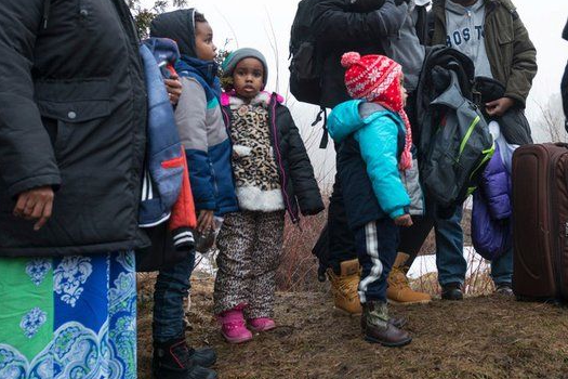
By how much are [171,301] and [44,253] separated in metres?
1.00

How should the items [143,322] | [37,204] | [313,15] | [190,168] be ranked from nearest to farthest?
1. [37,204]
2. [190,168]
3. [313,15]
4. [143,322]

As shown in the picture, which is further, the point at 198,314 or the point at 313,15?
the point at 198,314

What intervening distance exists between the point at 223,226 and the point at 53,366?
1557mm

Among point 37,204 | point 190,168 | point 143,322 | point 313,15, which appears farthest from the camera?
point 143,322

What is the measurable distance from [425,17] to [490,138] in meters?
0.91

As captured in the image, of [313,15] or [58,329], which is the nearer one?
[58,329]

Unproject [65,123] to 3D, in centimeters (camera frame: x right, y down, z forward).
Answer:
(-66, -20, 215)

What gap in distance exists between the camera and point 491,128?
4043 millimetres

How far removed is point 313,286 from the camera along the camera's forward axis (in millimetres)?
6377

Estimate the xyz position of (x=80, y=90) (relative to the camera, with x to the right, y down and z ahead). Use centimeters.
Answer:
(-64, -31, 221)

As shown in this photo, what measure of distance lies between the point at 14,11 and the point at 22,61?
6.2 inches

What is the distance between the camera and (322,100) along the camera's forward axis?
376cm

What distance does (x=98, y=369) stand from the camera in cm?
226

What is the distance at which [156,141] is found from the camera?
8.05 feet

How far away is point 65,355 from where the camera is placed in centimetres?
219

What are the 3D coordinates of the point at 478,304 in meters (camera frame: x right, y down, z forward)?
(1.09, 0.64, 3.87)

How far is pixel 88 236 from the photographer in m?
2.17

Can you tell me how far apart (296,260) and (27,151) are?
15.6ft

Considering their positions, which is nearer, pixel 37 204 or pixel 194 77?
pixel 37 204

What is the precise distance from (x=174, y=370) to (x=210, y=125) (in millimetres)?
1103

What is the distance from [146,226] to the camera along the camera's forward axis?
2472 mm

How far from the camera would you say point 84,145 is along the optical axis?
7.15 ft
